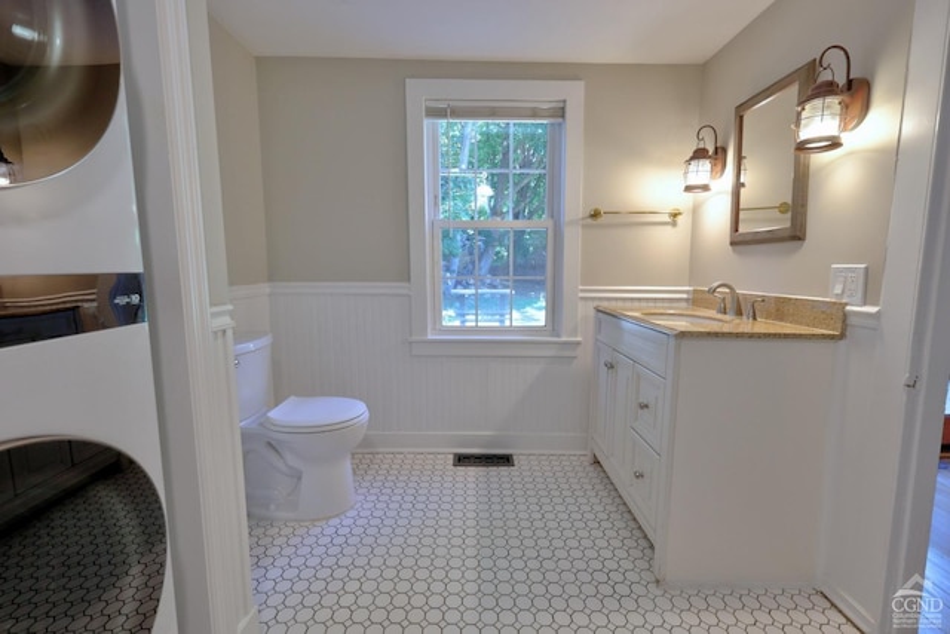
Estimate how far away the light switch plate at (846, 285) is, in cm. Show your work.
Edge pixels: (849, 263), (849, 305)
Actual span ≈ 13.3 cm
Apparent span = 305 - 263 = 42 px
Focal length ≈ 420 px
Depth = focal length * actual span / apparent span = 420 * 13.3 / 42 = 133.0 cm
